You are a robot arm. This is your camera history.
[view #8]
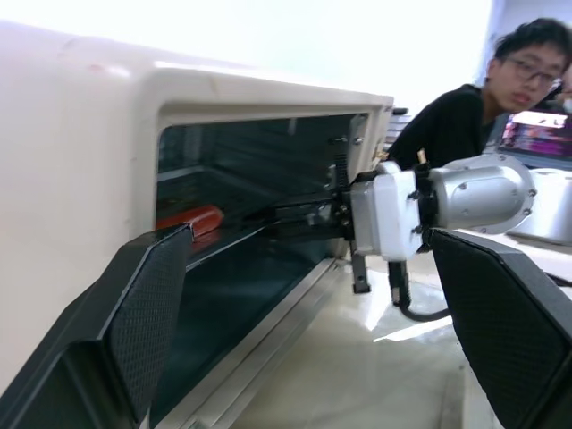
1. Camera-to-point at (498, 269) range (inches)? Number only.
2.9
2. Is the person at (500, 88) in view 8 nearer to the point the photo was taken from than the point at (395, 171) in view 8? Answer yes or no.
no
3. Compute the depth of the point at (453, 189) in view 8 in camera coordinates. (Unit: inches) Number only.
9.2
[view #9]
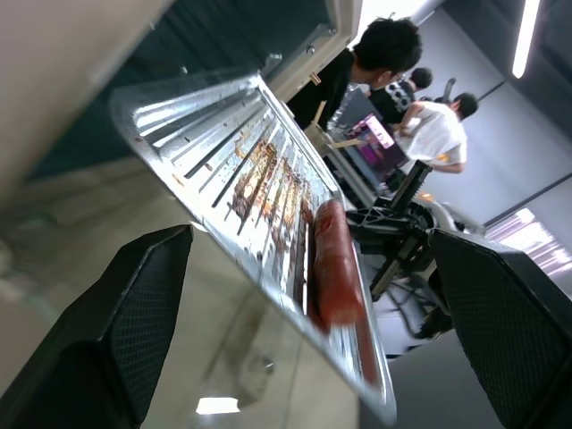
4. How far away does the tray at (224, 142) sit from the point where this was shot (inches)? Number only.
7.6
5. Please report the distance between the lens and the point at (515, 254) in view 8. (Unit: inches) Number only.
3.0
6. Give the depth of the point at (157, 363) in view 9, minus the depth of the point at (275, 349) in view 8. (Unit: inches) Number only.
-8.4
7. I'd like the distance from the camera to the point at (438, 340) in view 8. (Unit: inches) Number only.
13.5
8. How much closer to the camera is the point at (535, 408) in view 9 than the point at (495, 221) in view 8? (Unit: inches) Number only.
7.2
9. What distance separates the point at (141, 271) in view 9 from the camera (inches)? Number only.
2.7
